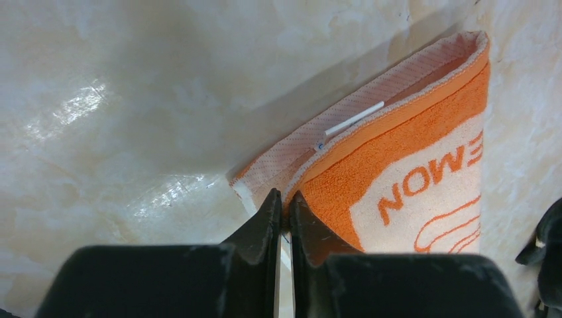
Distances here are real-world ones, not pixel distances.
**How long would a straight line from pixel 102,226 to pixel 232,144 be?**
7.8 centimeters

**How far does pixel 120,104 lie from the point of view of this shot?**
12.4 centimeters

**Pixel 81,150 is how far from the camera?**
12.6 centimeters

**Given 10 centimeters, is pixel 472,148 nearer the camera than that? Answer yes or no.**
no

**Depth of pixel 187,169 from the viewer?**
14.9 centimeters

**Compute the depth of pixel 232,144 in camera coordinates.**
15.3 centimeters

